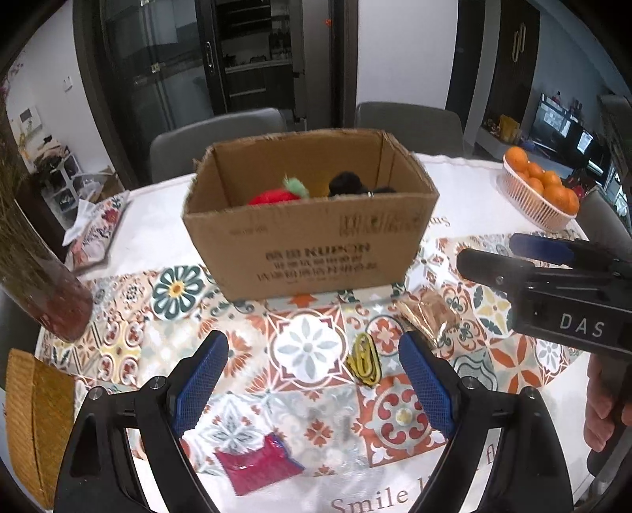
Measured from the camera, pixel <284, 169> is 30.9 cm away.
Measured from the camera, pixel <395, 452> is 18.9 cm away.
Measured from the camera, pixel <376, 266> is 27.0 cm away.
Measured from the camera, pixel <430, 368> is 8.1 cm away.
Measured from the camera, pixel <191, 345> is 26.7 cm away.
